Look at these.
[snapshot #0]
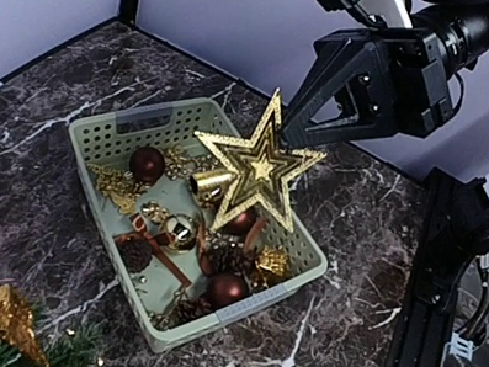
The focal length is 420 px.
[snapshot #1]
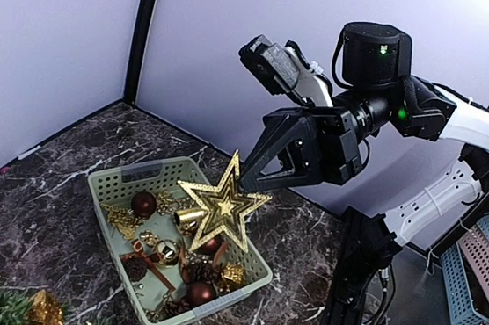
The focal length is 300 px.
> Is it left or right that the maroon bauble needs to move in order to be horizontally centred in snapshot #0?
right
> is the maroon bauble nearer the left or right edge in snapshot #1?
left
